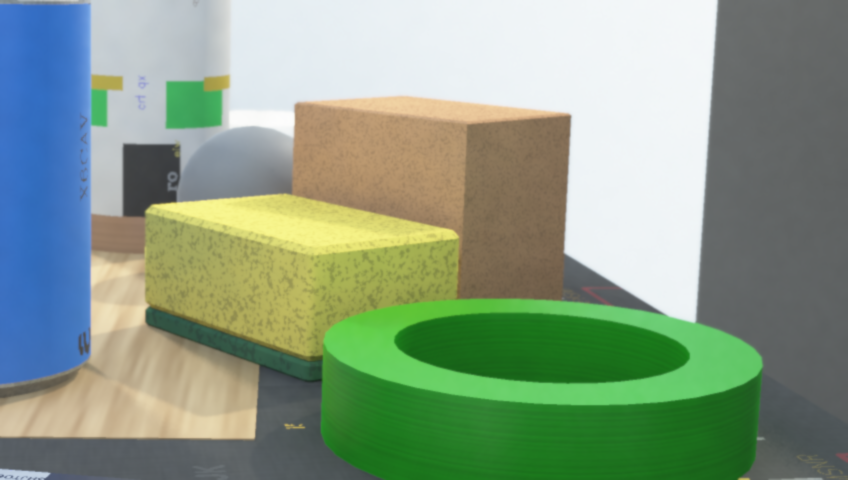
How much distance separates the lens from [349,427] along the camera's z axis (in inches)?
14.92

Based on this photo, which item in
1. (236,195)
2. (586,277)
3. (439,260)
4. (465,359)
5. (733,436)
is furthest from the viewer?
(586,277)

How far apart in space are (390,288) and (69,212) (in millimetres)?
96

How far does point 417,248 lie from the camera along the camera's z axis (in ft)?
1.535

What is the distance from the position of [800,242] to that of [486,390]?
0.440 metres

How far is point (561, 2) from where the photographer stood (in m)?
3.519

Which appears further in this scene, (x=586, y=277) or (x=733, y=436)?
(x=586, y=277)

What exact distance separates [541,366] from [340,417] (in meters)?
0.083

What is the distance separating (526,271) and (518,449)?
0.585ft

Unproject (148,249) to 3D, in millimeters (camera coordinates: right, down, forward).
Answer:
(-89, 3, 506)

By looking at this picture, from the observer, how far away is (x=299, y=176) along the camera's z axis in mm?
540

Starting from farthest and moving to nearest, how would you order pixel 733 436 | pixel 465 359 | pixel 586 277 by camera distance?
pixel 586 277 → pixel 465 359 → pixel 733 436

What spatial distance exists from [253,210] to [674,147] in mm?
2936

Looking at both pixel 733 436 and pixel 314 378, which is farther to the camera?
pixel 314 378

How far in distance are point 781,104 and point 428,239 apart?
0.367 metres

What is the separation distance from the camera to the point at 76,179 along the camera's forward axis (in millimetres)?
430

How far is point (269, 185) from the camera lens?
0.571 metres

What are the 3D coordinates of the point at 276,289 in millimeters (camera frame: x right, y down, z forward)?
(-43, 14, 456)

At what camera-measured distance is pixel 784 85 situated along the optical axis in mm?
782

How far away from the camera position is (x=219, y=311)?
47.9 centimetres

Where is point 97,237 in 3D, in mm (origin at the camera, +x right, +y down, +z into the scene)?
(-132, -1, 636)

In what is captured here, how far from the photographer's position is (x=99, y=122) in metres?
0.628
